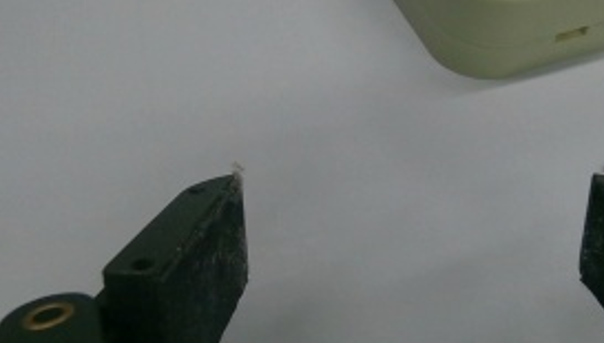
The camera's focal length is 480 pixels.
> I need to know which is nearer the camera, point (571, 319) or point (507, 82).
point (571, 319)
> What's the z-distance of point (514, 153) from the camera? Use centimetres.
approximately 14.4 centimetres
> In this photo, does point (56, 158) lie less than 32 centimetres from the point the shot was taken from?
yes
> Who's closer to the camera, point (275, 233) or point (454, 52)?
point (275, 233)
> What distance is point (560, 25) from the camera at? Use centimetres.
approximately 15.2 centimetres
